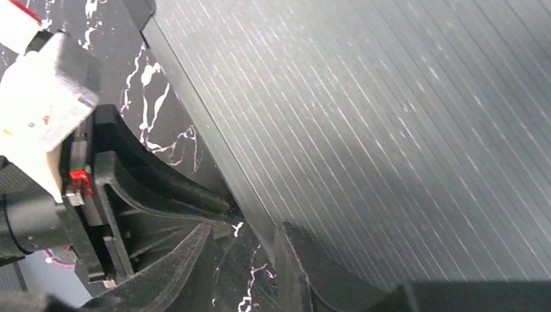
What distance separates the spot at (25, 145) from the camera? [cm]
roughly 16.6 cm
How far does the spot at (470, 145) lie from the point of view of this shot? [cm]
roughly 10.8 cm
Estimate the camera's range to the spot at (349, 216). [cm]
roughly 13.3 cm
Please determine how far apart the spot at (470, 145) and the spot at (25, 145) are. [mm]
roughly 177 mm
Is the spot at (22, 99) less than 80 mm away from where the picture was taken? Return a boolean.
false
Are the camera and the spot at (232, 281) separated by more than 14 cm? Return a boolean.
true
